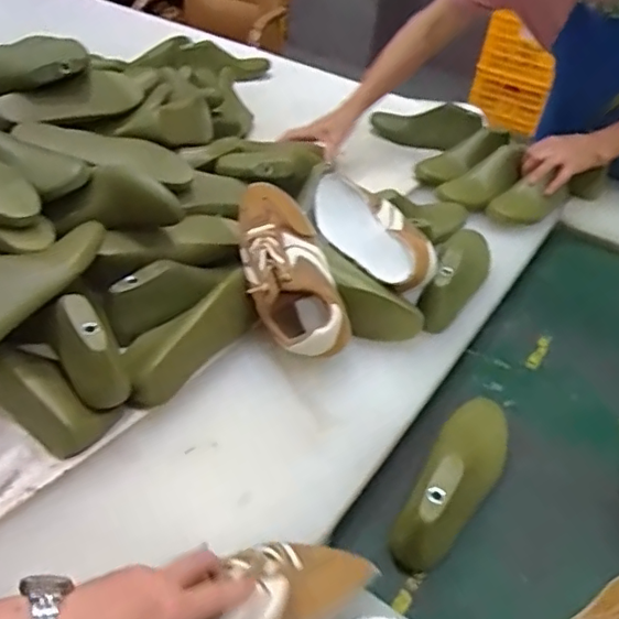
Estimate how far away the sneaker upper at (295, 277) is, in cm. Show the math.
Opposite edges: (254, 182), (320, 356)
True size ≈ 23.2 cm
Apparent size = √((320 - 254)² + (356 - 182)²) = 186 px
Focal length ≈ 620 px
Distance = focal length · true size / apparent size = 620 · 23.2 / 186 = 77.3 cm
